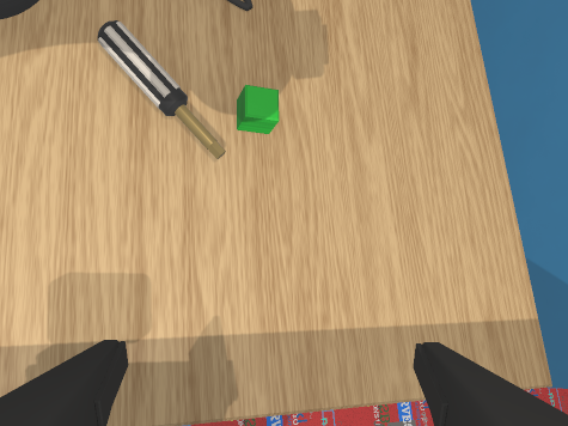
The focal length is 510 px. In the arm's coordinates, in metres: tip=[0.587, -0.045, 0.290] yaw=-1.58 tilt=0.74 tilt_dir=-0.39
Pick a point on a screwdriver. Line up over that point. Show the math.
Screwdriver: at (153, 80)
Where the gripper would land if lowered vertically: (146, 364)
Error right in the picture ≈ -0.012 m
Error up in the picture ≈ 0.184 m
Picture right, in the arm's axes = (cos(yaw), sin(yaw)) = (cos(-1.58), sin(-1.58)) = (-0.009, -1.000)
Picture up, in the arm's axes = (-sin(yaw), cos(yaw)) = (1.000, -0.009)
Move = error right * picture right + error up * picture up = -0.012 * (-0.009, -1.000) + 0.184 * (1.000, -0.009) = (0.184, 0.010) m
Target = tip + move = (0.587, -0.045) + (0.184, 0.010) = (0.771, -0.035) m
Length of the move = sqrt(0.184^2 + 0.010^2) = 0.184 m
Lined up before moving (within 0.02 m)? 0.184 >= 0.02, so no
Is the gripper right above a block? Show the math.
Block: at (257, 109)
Where the gripper would land if lowered vertically: (146, 364)
Error right in the picture ≈ 0.061 m
Error up in the picture ≈ 0.173 m
Picture right, in the arm's axes = (cos(yaw), sin(yaw)) = (cos(-1.58), sin(-1.58)) = (-0.009, -1.000)
Picture up, in the arm's axes = (-sin(yaw), cos(yaw)) = (1.000, -0.009)
Move = error right * picture right + error up * picture up = 0.061 * (-0.009, -1.000) + 0.173 * (1.000, -0.009) = (0.172, -0.063) m
Target = tip + move = (0.587, -0.045) + (0.172, -0.063) = (0.759, -0.108) m
Length of the move = sqrt(0.172^2 + (-0.063)^2) = 0.183 m
Lined up (within 0.02 m)? 0.183 >= 0.02, so no
